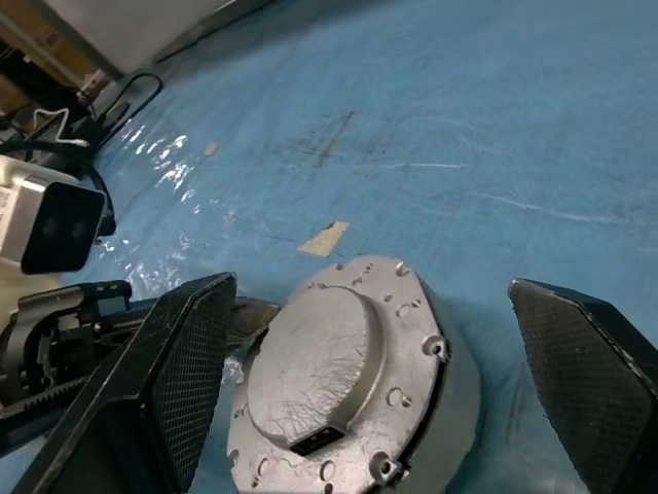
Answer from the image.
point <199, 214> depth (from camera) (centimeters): 37.0
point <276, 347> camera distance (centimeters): 14.4
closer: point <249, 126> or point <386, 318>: point <386, 318>
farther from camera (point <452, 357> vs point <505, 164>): point <505, 164>
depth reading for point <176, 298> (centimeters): 8.1
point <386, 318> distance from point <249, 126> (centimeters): 34.5
